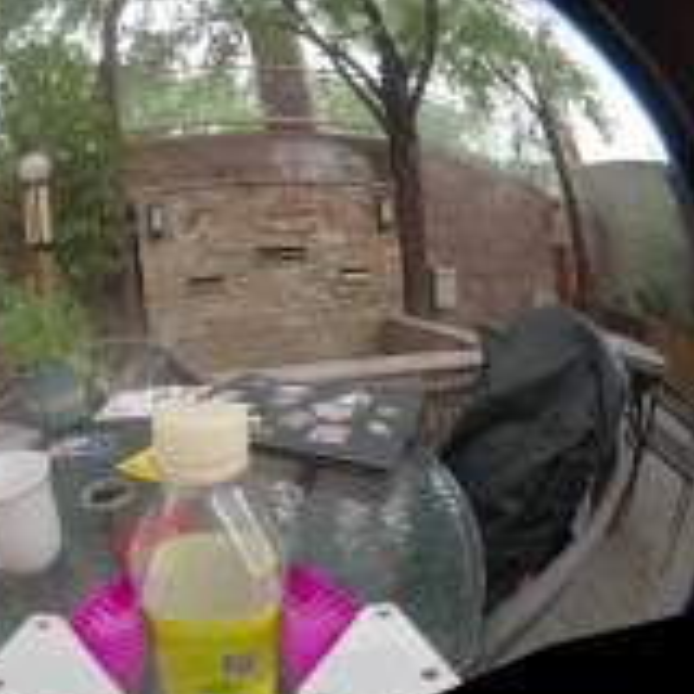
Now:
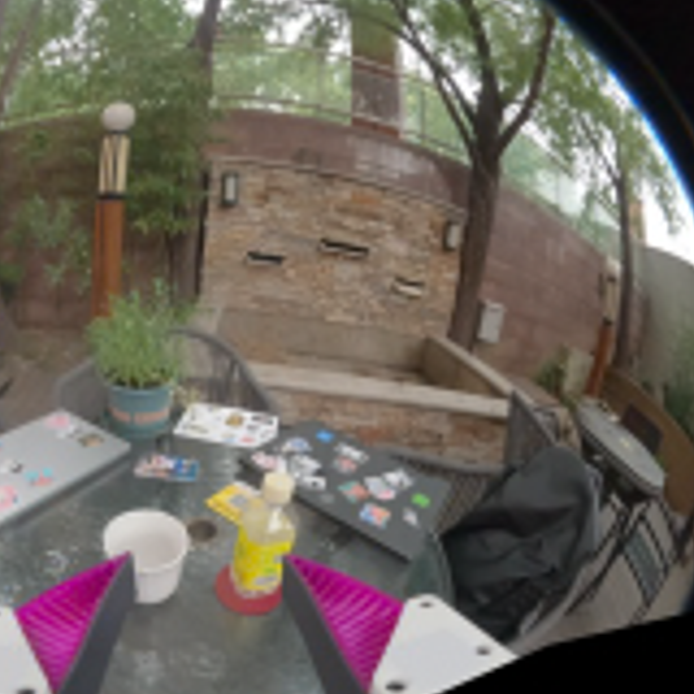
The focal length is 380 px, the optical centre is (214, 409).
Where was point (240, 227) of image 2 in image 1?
[175, 255]
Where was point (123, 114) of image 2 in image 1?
[39, 165]
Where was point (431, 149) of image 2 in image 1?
[348, 135]
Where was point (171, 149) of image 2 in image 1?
[90, 190]
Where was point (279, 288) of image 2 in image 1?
[226, 307]
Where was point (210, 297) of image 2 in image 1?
[159, 331]
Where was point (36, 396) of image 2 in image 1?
hidden
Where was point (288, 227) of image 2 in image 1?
[221, 244]
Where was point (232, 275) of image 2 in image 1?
[176, 305]
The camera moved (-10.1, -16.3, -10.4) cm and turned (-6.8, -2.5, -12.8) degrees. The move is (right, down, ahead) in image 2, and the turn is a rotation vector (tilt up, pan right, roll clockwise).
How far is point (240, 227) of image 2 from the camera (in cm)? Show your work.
In image 1: (175, 255)
Lens distortion: too large to triangulate
Depth by eye ≈ 331.1 cm
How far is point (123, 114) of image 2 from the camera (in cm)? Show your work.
In image 1: (39, 165)
Lens distortion: too large to triangulate
Depth by eye ≈ 209.8 cm
